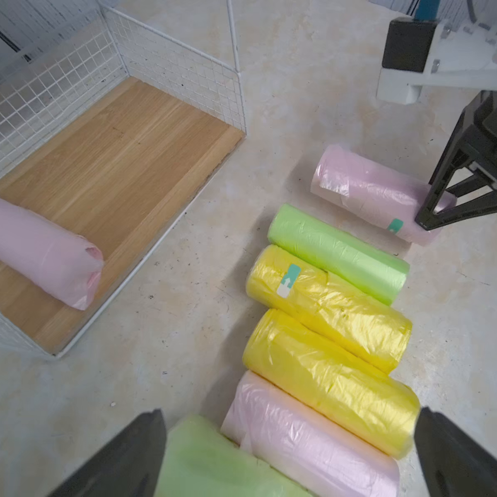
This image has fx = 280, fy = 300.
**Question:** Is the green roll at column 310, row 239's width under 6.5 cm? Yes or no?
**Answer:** Yes.

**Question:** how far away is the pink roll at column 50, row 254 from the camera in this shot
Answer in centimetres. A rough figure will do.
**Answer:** Approx. 22 cm.

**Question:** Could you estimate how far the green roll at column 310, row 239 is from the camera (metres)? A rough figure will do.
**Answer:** Approx. 0.25 m.

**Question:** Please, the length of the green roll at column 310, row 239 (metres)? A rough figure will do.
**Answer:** Approx. 0.12 m.

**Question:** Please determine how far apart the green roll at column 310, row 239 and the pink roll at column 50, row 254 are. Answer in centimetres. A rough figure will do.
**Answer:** Approx. 21 cm.

